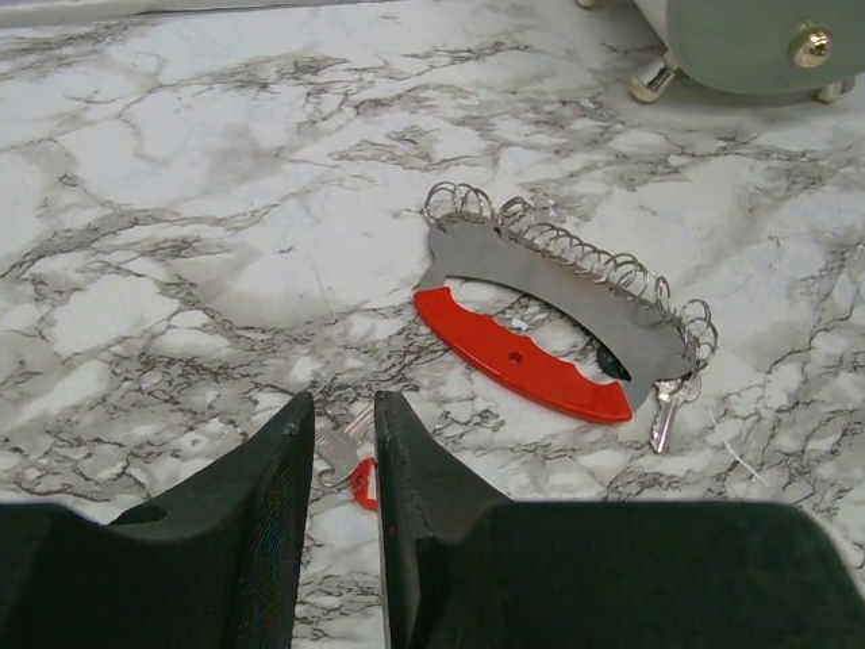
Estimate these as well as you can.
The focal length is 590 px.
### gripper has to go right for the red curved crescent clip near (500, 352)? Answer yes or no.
Yes

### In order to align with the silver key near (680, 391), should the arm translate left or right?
Right

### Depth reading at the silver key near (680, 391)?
Roughly 0.286 m

